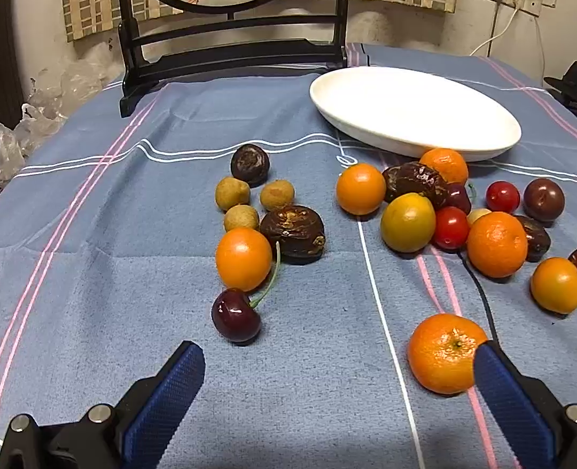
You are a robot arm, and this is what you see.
Is it the case that the spot at pixel (429, 451) is closer to the camera than the spot at pixel (405, 129)?
Yes.
What is the depth value of the spot at pixel (456, 415)? No need to be exact.
Somewhere near 0.13 metres.
Any idea how far the spot at pixel (294, 227) is from the spot at pixel (114, 93)? No need to be exact.
0.52 metres
